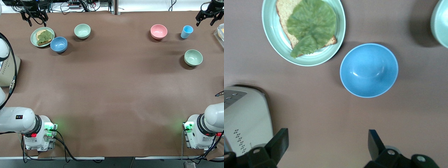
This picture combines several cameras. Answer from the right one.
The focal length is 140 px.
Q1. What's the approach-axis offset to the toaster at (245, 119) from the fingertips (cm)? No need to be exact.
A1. 18cm

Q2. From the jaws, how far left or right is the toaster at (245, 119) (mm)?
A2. left 227mm

